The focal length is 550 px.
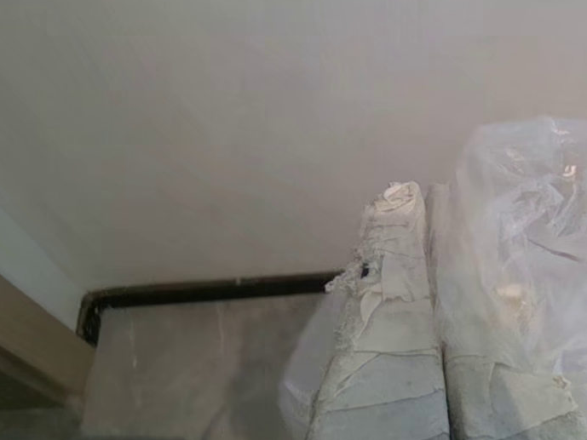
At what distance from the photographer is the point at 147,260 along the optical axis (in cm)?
80.0

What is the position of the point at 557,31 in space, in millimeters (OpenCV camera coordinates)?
(230, -166, 455)

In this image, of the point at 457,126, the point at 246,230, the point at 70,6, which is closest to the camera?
the point at 70,6

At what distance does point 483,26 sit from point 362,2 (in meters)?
0.11

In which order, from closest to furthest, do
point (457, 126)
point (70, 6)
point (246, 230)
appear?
point (70, 6)
point (457, 126)
point (246, 230)

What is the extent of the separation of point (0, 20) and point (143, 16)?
0.11 m

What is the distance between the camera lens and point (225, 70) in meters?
0.51

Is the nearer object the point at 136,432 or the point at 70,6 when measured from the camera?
the point at 70,6

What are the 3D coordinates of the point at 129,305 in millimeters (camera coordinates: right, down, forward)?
(-242, 130, 871)

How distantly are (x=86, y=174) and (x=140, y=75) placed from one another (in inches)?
6.63

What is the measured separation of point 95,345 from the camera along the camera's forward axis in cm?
84.6

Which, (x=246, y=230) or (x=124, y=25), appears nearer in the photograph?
(x=124, y=25)

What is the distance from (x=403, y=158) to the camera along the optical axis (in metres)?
0.60

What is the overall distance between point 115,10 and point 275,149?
0.20m

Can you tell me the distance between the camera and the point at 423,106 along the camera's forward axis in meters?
0.54

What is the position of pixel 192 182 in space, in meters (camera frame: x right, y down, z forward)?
(-0.111, -0.042, 0.646)

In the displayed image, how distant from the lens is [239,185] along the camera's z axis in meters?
0.65

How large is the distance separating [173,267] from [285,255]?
0.16 metres

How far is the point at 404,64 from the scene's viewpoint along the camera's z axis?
0.49 metres

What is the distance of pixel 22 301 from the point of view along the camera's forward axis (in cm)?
69.8

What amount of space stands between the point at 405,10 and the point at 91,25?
256 mm

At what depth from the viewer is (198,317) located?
836mm

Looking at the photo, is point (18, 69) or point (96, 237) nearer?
point (18, 69)
